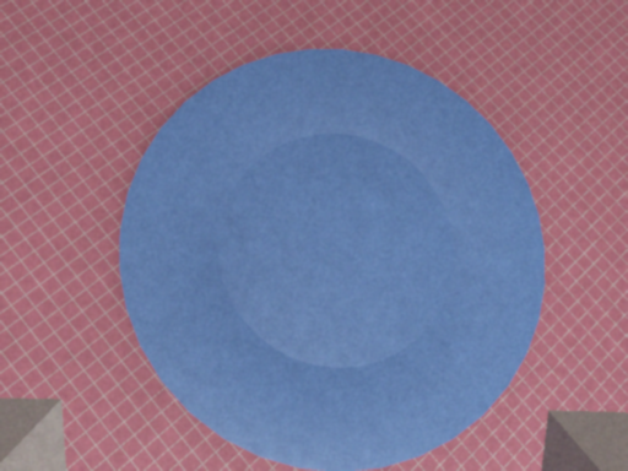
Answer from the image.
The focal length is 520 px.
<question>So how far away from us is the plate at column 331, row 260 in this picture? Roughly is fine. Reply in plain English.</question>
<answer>The plate at column 331, row 260 appears at a camera distance of 31 cm.</answer>
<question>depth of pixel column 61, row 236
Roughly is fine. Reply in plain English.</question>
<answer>From the lens, pixel column 61, row 236 is about 30 cm away.</answer>
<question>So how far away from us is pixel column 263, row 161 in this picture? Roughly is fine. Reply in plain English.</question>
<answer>Pixel column 263, row 161 has a depth from the camera of 32 cm.</answer>
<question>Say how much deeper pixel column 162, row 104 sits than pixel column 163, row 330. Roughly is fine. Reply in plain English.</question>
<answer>The range offset of pixel column 162, row 104 beyond pixel column 163, row 330 is 4 cm.</answer>
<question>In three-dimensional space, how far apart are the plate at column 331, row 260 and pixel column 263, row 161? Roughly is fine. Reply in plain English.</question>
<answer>The segment joining the plate at column 331, row 260 and pixel column 263, row 161 has a length of 7 cm.</answer>
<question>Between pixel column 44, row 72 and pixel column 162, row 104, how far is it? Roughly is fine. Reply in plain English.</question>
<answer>The Euclidean distance from pixel column 162, row 104 to pixel column 44, row 72 measures 7 cm.</answer>
